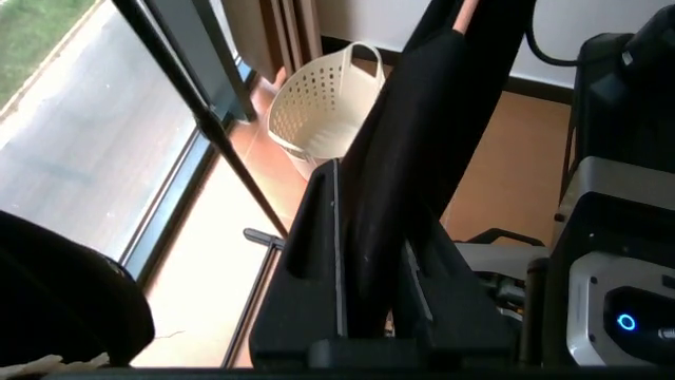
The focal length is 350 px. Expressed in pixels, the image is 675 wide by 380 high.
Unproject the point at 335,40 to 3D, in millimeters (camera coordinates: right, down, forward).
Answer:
(6, -654, 1489)

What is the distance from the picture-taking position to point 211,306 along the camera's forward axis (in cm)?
117.2

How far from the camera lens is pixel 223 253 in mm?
1249

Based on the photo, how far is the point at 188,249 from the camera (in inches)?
49.55

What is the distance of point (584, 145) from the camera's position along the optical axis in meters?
0.435

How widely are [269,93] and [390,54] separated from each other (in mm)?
565

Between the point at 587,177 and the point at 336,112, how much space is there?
0.982m

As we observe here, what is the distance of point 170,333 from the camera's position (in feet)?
3.736

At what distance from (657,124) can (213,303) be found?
1.214m

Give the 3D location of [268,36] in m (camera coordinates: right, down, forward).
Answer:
(-0.244, -0.567, 1.254)

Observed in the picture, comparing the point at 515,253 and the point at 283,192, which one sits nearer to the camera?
the point at 515,253

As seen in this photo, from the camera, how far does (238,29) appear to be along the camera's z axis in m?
1.195

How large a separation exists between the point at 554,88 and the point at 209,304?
5.196 ft

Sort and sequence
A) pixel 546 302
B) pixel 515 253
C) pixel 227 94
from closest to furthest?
pixel 546 302 → pixel 515 253 → pixel 227 94

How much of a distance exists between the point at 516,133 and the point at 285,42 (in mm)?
1004

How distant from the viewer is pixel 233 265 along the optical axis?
1.229 m

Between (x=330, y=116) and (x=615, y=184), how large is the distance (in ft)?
3.295

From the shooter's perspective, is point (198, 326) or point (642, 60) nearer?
point (642, 60)

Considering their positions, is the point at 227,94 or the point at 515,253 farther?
the point at 227,94

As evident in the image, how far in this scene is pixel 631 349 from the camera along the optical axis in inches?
13.80

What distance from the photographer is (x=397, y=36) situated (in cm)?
136.6

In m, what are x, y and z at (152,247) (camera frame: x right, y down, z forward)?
(-0.640, 0.203, 1.192)

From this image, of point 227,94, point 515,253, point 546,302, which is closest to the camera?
point 546,302
